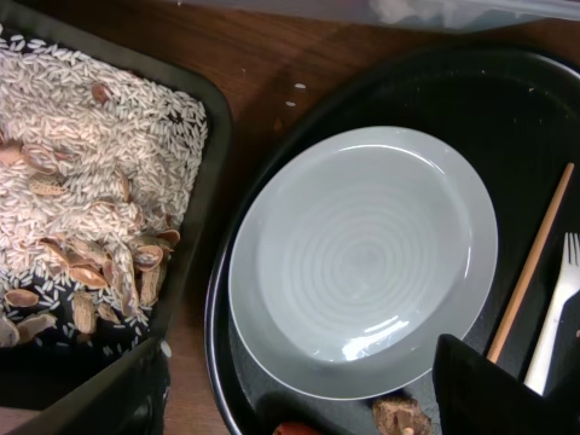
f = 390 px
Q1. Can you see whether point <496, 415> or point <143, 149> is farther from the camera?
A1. point <143, 149>

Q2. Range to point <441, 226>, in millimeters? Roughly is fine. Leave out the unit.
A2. 276

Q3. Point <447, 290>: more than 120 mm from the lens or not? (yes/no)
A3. Yes

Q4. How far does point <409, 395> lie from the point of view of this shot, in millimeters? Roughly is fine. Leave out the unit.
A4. 310

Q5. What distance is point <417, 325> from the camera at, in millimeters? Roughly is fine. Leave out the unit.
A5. 295

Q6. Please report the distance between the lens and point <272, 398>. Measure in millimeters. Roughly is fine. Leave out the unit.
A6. 283

